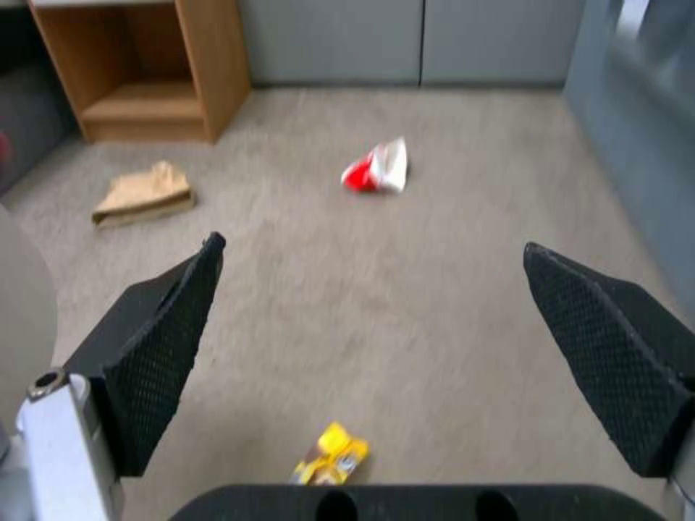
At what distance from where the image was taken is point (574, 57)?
0.881 m

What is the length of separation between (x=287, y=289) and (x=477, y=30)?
2.526 ft

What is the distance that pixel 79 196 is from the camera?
2.632ft

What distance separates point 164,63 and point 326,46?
534mm

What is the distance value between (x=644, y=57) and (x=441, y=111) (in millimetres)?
455

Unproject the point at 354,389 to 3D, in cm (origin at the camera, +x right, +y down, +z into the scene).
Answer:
(0.8, 12.2, 45.1)

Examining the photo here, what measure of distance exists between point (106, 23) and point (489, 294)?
1165 millimetres

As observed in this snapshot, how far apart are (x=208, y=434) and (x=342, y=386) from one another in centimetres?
16.8

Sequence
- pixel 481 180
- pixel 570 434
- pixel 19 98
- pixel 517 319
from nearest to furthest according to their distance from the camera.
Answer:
1. pixel 570 434
2. pixel 517 319
3. pixel 481 180
4. pixel 19 98

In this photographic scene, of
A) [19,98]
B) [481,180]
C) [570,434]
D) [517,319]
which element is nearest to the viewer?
[570,434]

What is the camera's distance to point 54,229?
731 millimetres

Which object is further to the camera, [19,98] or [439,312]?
[19,98]

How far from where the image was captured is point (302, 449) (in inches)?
16.04

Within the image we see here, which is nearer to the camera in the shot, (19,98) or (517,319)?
(517,319)

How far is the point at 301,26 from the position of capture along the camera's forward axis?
1.027 meters

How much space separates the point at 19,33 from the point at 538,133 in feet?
4.095

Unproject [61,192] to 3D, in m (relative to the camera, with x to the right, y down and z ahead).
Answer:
(-0.662, -0.119, 0.816)

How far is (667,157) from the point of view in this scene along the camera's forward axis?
52.0cm

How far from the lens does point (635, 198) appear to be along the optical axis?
601 millimetres

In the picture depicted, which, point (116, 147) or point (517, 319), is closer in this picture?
point (517, 319)

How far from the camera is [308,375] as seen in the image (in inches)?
18.44

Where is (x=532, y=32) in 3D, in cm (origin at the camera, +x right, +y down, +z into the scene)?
(48.6, -45.3, 92.6)

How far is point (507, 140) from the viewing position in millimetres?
825
